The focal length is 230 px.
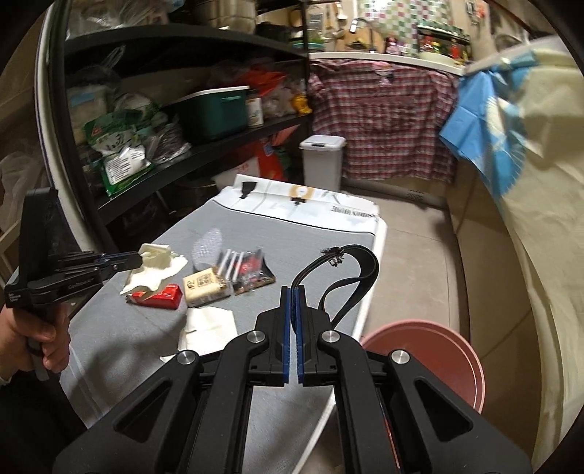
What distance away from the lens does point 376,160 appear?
1.09 m

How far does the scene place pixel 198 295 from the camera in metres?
0.32

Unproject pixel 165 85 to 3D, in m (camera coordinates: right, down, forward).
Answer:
(-0.522, -0.635, 0.653)

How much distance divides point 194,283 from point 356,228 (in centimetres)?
33.3

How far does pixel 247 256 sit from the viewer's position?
418mm

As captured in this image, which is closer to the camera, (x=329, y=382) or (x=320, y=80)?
(x=329, y=382)

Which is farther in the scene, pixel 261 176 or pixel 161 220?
pixel 261 176

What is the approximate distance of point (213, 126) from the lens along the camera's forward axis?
587mm

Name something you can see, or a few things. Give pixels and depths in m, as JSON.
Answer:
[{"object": "black strap", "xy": [368, 266], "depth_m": 0.129}, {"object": "pink basin", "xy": [437, 359], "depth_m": 0.306}]

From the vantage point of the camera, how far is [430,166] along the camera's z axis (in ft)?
3.10

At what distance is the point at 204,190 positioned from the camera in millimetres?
709

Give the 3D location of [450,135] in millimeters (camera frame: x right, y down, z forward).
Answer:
(583, -379, 603)

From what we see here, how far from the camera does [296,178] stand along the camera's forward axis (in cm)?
123.2

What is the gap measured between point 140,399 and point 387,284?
2.637 feet

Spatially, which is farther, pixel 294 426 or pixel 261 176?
pixel 261 176

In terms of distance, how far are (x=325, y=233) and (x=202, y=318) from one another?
0.29m

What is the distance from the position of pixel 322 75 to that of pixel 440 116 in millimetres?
630

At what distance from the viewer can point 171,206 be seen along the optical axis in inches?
26.28
